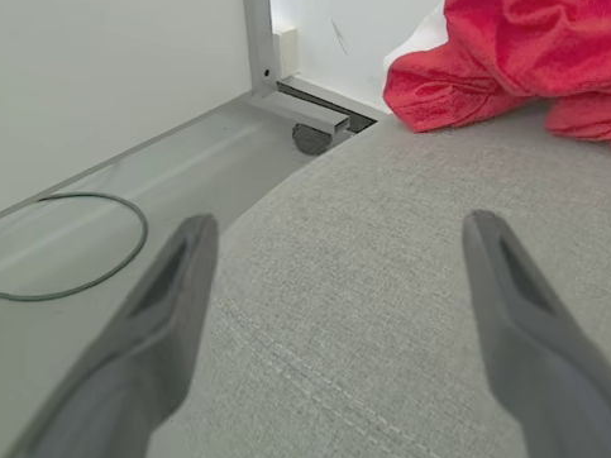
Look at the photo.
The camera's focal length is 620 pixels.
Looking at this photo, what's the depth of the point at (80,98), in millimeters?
roughly 817 mm
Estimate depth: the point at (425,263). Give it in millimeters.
roughly 296 mm
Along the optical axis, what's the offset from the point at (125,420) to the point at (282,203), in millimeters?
roughly 284 mm
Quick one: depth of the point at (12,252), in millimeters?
roughly 890 mm
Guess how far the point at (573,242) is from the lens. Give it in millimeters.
roughly 291 mm
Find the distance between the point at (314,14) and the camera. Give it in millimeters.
roughly 1036 mm
